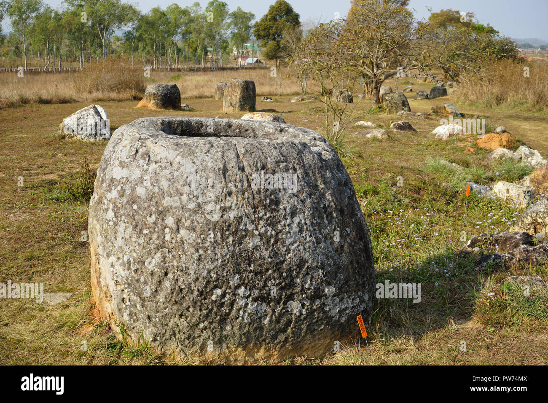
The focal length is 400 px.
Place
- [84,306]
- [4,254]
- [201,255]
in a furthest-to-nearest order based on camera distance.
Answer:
[4,254] → [84,306] → [201,255]

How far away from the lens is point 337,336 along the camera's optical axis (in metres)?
2.92

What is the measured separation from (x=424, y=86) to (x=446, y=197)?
27.4 m

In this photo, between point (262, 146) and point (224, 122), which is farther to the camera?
point (224, 122)

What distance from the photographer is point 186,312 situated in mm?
2633

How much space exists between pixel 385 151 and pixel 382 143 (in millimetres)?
926

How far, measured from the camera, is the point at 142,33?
56.3m

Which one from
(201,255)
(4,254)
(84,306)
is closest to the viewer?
(201,255)

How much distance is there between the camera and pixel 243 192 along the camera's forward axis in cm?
269

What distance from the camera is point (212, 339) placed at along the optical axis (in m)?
2.69

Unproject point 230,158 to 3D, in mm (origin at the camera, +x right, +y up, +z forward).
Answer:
(-296, 293, 2746)

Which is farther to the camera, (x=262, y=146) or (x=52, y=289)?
(x=52, y=289)

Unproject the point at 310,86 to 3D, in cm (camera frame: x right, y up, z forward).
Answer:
(295, 934, 3275)

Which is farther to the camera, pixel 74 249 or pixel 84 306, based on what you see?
pixel 74 249

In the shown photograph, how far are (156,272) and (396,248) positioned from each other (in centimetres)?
336

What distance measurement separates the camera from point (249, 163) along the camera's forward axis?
109 inches

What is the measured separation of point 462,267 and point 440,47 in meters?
15.4

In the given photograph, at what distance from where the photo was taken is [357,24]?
1788cm

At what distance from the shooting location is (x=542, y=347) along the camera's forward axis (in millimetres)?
3029

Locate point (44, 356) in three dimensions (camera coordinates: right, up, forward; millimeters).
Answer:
(-1642, -1113, 2898)

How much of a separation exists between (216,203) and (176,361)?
1.09 meters

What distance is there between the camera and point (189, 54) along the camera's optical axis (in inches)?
2594

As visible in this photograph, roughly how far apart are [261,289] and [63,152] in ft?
28.6
